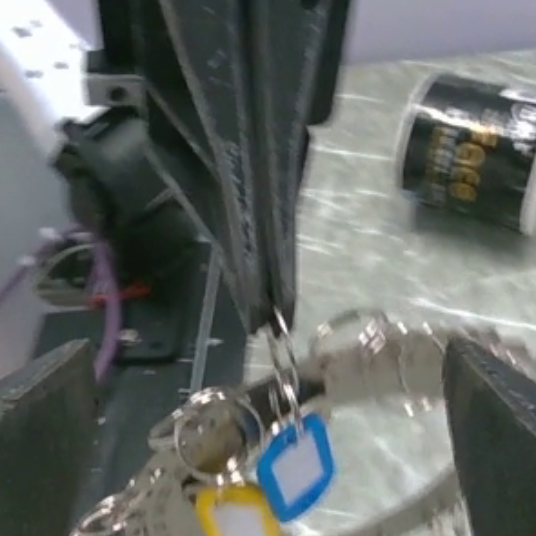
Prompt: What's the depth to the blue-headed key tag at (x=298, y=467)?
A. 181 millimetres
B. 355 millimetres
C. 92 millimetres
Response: A.

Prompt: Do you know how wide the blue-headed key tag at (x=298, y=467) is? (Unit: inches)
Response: 0.8 inches.

